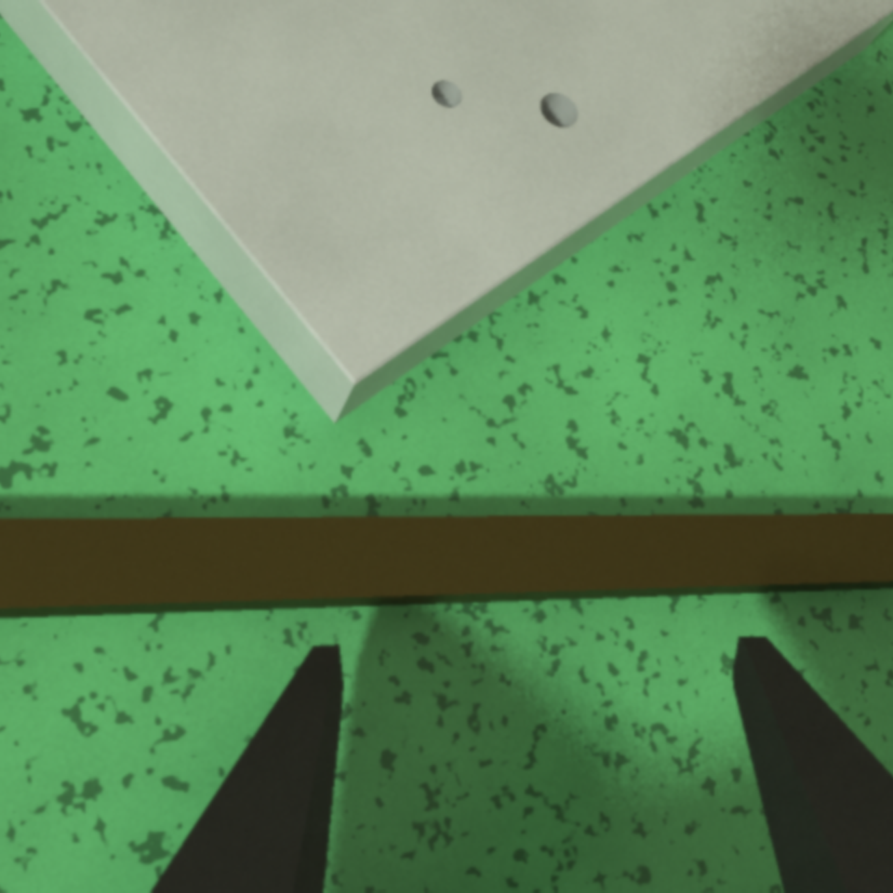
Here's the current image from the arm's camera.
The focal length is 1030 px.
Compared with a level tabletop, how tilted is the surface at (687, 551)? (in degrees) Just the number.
0
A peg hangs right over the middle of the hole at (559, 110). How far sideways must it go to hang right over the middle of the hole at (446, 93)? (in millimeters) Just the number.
22
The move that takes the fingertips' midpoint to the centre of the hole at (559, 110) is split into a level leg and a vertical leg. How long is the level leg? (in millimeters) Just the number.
103
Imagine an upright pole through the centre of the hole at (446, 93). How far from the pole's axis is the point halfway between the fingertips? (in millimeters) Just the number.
102
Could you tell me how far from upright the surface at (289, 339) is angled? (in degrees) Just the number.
0
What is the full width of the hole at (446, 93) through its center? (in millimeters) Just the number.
6
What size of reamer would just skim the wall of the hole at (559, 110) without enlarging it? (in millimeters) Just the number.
8
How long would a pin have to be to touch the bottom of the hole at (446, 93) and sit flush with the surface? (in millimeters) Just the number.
5
